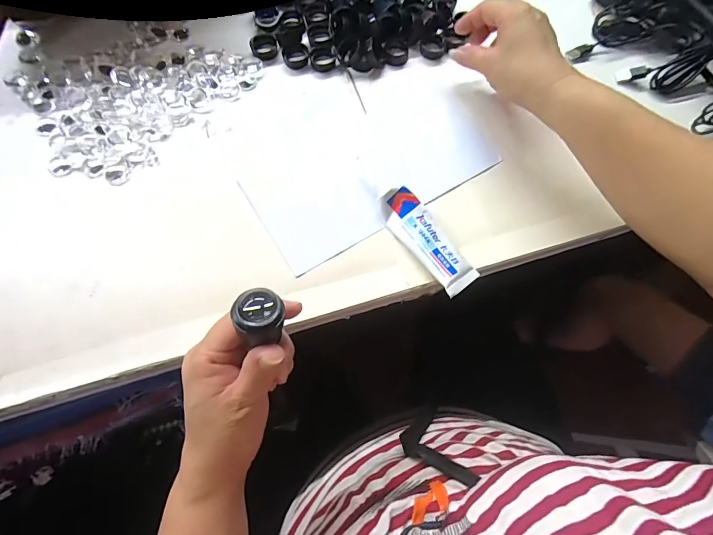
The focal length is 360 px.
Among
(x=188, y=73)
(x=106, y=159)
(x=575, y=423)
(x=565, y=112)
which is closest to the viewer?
(x=565, y=112)

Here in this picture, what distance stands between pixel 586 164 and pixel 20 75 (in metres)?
0.551

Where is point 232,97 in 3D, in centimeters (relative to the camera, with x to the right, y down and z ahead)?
(-12.8, -17.5, 37.5)

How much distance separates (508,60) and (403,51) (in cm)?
13.1

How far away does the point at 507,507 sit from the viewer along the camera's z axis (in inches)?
8.51

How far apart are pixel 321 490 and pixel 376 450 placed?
0.213 ft

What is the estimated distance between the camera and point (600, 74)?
411 millimetres

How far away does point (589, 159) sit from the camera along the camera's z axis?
30.9cm

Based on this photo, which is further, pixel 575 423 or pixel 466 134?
pixel 575 423

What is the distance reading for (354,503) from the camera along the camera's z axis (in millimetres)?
299

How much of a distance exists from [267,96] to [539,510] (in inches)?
16.25

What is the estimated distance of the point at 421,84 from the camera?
1.321ft

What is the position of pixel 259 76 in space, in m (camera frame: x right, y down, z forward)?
(-0.104, -0.204, 0.388)

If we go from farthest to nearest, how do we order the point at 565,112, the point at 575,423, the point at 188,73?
the point at 575,423 → the point at 188,73 → the point at 565,112

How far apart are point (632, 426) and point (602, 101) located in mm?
828

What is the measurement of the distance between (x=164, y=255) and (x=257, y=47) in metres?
0.249

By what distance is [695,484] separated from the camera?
7.87 inches

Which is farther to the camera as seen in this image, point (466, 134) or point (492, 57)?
point (466, 134)

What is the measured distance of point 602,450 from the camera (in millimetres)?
833

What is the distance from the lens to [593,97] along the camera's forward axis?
28.8 cm

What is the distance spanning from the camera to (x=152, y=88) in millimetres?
365

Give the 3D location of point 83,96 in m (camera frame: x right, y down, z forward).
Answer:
(-0.268, -0.168, 0.357)
